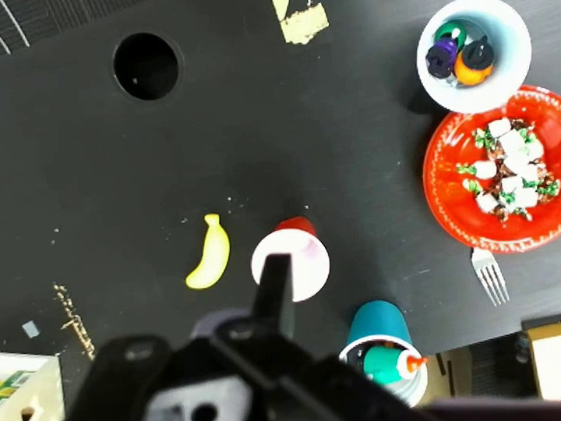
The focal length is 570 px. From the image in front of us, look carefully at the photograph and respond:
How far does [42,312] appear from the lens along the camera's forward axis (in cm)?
77.2

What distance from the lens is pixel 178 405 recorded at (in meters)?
0.113

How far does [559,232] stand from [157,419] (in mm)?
581

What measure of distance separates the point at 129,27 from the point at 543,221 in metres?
0.494

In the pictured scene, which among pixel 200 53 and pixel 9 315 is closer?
pixel 200 53

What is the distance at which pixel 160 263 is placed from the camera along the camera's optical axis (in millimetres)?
724

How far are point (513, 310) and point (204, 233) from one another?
0.389 m

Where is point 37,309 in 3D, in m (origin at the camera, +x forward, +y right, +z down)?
(0.771, -0.310, 0.127)

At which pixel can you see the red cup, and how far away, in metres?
(304, 270), 0.654 metres

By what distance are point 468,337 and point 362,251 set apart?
0.575 feet

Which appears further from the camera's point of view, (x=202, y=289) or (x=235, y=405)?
(x=202, y=289)

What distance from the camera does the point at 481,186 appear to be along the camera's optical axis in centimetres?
62.6

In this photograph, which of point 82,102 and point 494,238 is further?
point 82,102

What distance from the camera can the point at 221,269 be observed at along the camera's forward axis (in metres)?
0.696

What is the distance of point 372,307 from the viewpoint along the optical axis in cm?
68.0

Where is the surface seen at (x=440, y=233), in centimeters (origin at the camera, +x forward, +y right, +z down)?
(65.8, 18.9, 2.7)

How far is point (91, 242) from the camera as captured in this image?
2.388ft

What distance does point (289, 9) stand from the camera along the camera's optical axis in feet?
1.988

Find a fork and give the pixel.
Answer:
(490, 276)
